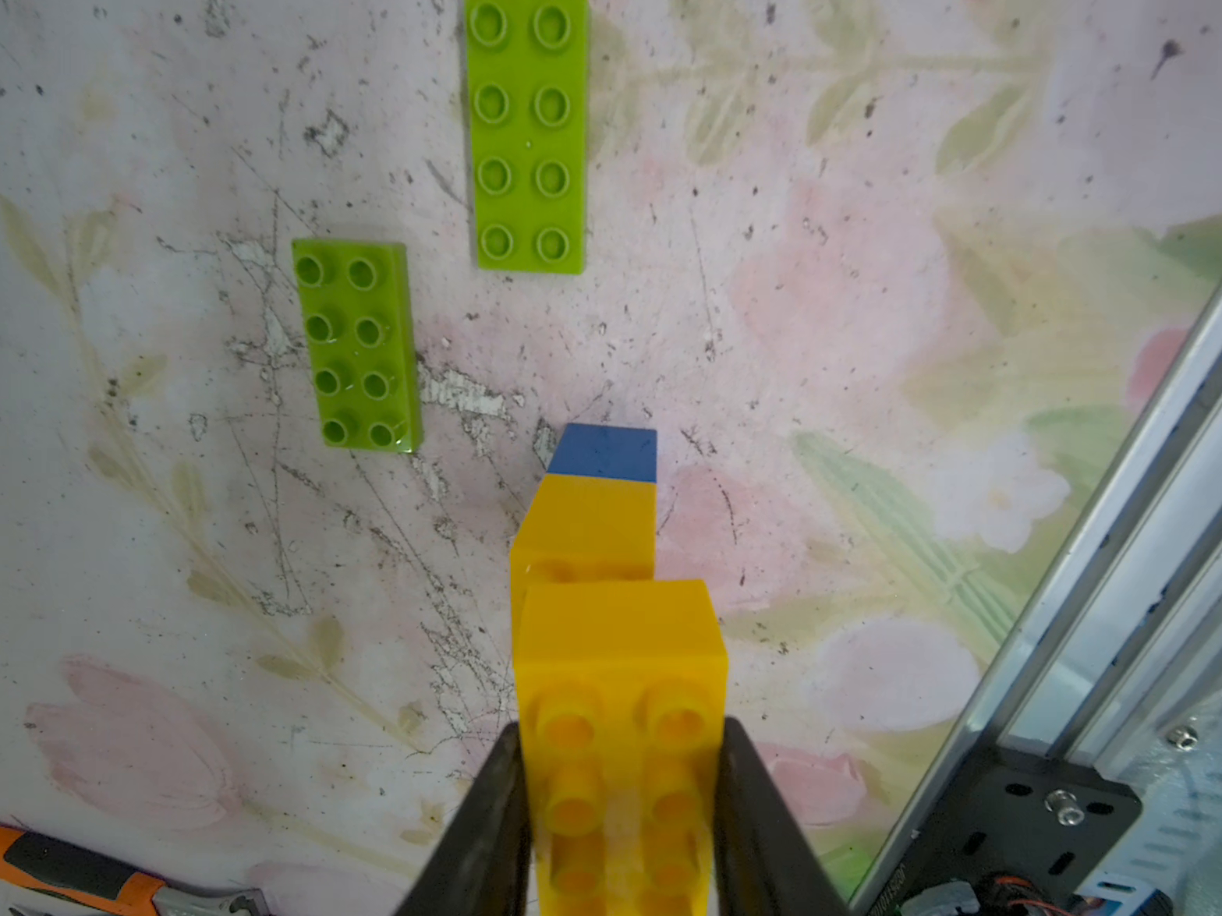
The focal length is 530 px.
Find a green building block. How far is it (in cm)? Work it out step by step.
Pixel: (525, 37)
Edge pixels: (471, 136), (586, 136)
Apparent span = 586 - 471 = 115 px
True span ≈ 3.2 cm
Distance from the camera = focal length * true span / apparent span = 530 * 3.2 / 115 = 14.7 cm
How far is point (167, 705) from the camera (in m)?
0.25
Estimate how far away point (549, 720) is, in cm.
7.6
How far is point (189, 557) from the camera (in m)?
0.22
